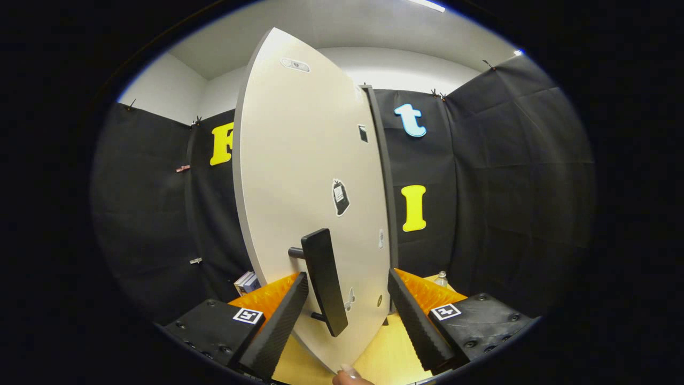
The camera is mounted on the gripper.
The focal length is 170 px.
Operator: What's the distance between the surface at 481,229 and the surface at 426,125, in inches?
Robot: 31.8
Operator: Estimate the real-world distance between the surface at 422,317 and the surface at 427,118. In inches, please.
Robot: 47.5
Operator: Report the depth value at the surface at 467,271. In inches, please.
Robot: 33.7
Operator: Which is the far one, the surface at 481,239 or the surface at 391,91?
Robot: surface at 391,91
Operator: Next, the distance between the surface at 481,239 and the surface at 467,271. In inches, please.
Robot: 11.5
